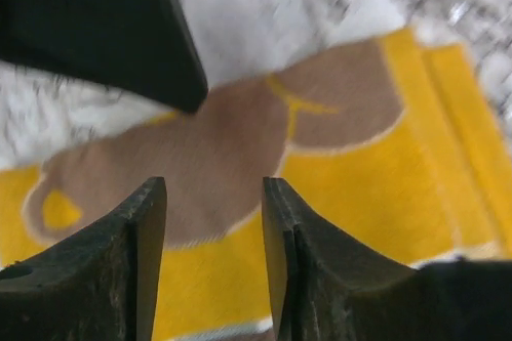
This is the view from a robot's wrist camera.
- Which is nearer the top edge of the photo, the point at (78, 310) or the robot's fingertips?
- the robot's fingertips
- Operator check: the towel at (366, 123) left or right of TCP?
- right
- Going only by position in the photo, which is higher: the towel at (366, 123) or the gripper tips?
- the towel at (366, 123)
